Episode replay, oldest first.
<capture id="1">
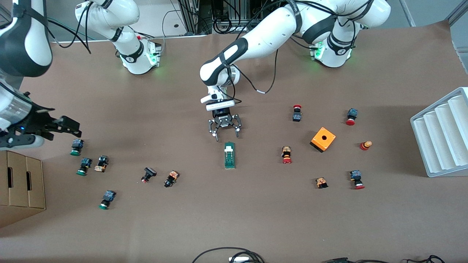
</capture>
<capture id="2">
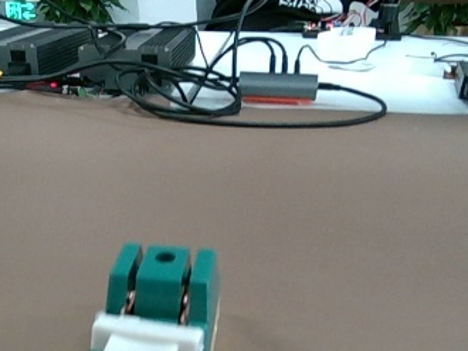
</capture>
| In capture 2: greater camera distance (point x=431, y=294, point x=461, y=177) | Point x=461, y=177. |
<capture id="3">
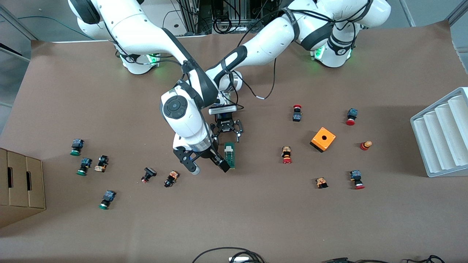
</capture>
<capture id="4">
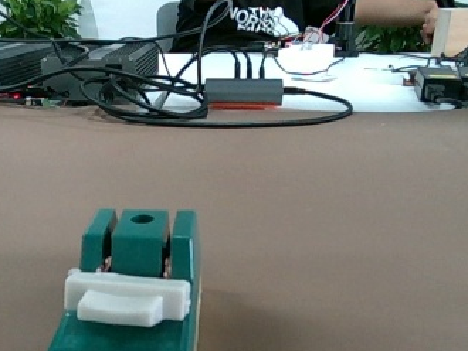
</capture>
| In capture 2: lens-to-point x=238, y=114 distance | 616 mm. |
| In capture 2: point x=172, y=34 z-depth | 803 mm. |
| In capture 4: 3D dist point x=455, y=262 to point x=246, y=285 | 111 mm. |
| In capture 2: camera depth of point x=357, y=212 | 391 mm. |
